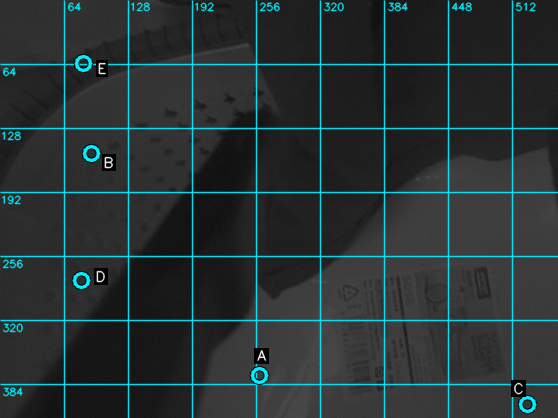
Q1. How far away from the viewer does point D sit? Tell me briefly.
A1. Approximately 32.6 centimetres.

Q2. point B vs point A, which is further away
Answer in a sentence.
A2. Point A, it's more distant.

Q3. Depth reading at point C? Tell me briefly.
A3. Estimated at 34.8 centimetres.

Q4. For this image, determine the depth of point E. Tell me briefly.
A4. Maybe 27.1 centimetres.

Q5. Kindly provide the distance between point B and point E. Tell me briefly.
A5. roughly 4.6 centimetres

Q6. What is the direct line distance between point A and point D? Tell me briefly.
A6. About 10.7 centimetres, straight-line.

